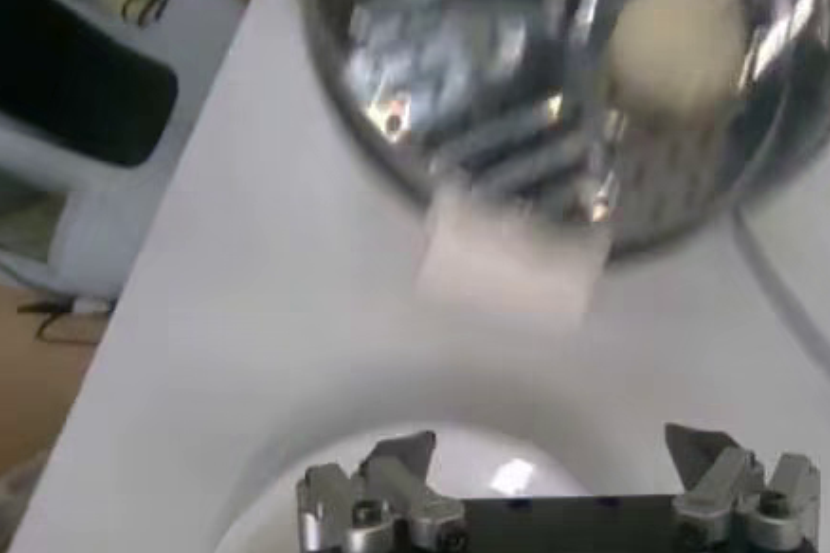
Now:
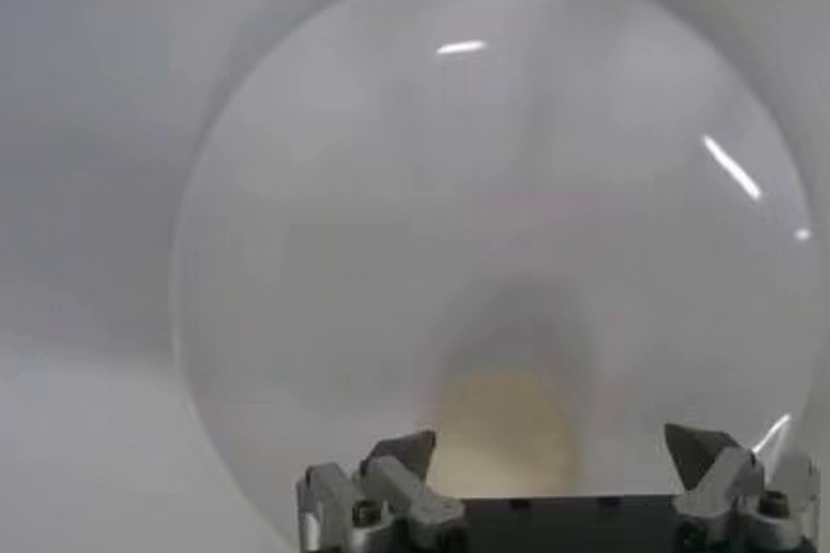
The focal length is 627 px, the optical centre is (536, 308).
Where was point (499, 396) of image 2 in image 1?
out of view
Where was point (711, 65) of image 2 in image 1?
hidden
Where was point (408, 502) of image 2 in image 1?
on the gripper
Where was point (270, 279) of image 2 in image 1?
out of view
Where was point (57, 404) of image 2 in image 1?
out of view
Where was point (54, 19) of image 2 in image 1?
[155, 398]
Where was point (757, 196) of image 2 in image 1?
out of view
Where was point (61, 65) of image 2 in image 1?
[150, 430]
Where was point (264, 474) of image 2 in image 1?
out of view
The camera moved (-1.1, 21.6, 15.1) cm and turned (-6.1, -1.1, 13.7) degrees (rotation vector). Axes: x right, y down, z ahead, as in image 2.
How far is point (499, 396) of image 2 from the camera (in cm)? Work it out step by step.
In image 1: out of view, so can't triangulate
Estimated depth ≈ 31.8 cm
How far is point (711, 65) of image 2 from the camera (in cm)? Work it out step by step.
In image 1: hidden, so can't triangulate
Estimated depth ≈ 32.5 cm
